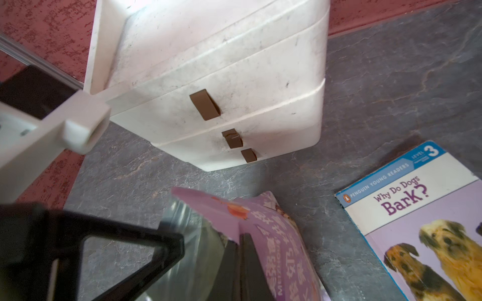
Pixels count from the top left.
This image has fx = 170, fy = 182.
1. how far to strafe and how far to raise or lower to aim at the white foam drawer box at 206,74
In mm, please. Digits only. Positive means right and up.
-32, +74
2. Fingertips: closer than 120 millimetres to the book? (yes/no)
no
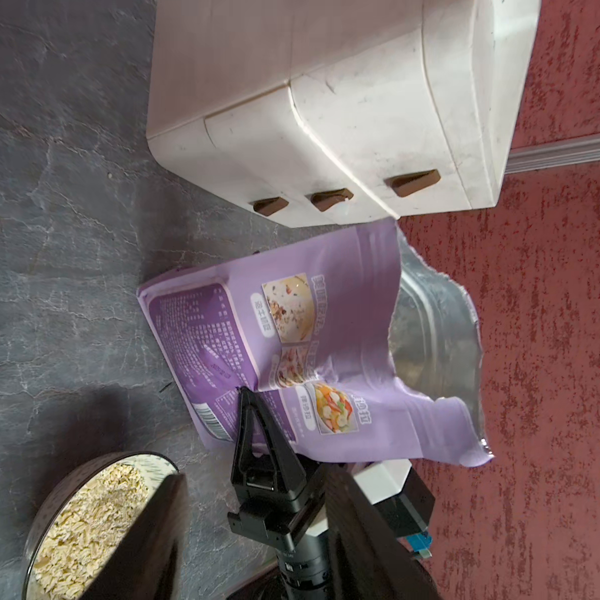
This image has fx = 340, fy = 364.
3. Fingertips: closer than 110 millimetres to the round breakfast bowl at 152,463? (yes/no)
no
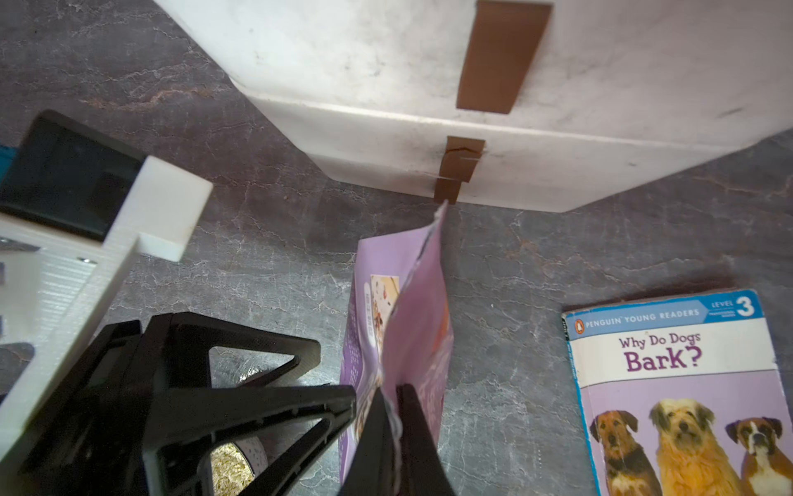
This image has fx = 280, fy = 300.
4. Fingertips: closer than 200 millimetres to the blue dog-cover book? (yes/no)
no
